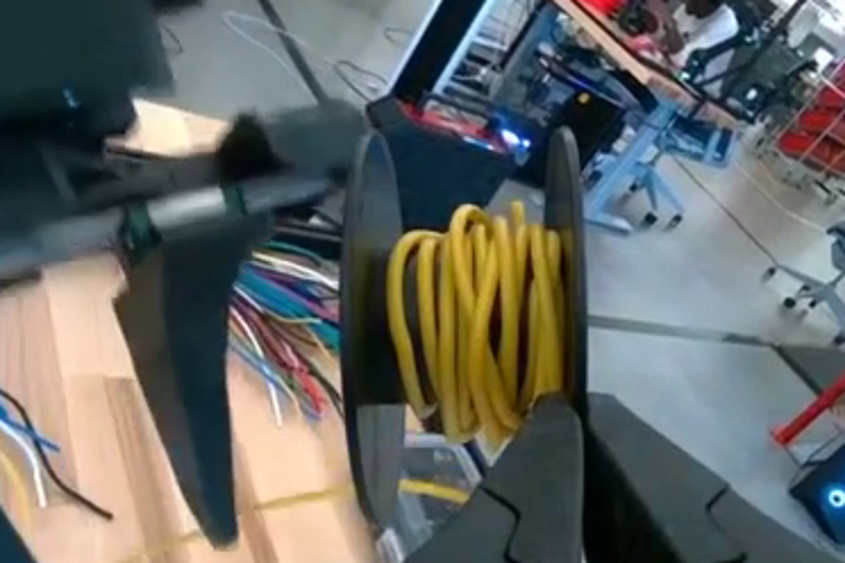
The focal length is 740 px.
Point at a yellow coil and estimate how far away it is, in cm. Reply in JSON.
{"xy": [489, 264], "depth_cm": 12.1}
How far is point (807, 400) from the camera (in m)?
3.38
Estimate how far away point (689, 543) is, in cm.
6.2
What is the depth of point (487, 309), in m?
0.12
